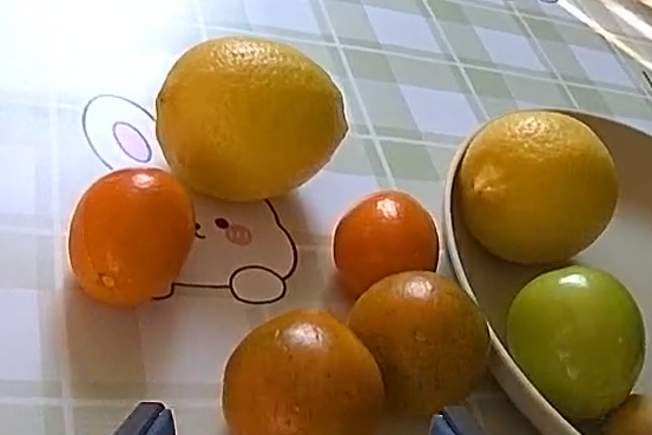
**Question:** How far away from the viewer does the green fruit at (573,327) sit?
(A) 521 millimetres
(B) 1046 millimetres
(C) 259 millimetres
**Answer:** C

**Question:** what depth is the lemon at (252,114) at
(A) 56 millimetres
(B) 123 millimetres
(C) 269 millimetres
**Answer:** C

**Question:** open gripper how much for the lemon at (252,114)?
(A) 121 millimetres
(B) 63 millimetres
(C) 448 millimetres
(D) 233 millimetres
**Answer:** B

